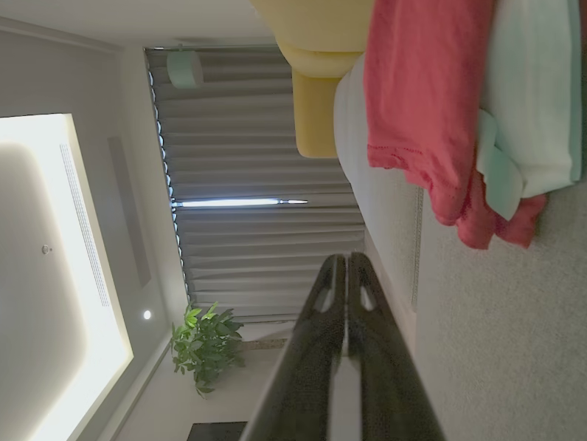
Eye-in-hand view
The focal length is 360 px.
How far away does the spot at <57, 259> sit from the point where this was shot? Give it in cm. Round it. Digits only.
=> 271
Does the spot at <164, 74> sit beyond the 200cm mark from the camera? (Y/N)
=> Y
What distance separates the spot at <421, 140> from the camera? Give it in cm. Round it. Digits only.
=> 20
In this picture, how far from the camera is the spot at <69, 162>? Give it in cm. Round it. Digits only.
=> 284
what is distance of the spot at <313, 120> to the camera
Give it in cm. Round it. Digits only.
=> 280
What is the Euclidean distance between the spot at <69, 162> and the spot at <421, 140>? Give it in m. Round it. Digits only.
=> 3.14
